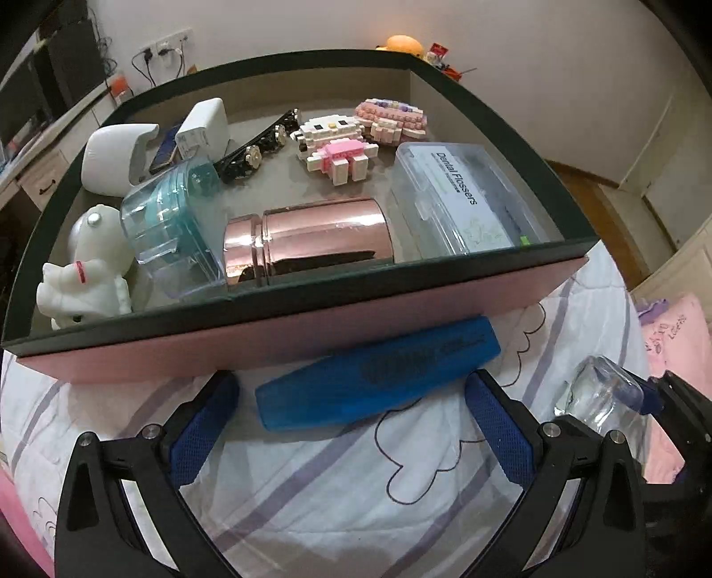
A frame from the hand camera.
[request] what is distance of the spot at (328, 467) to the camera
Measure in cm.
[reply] 9.1 cm.
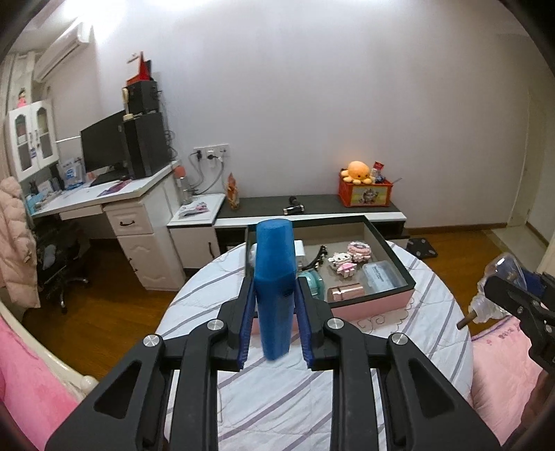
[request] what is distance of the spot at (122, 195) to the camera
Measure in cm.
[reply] 89.2 cm.
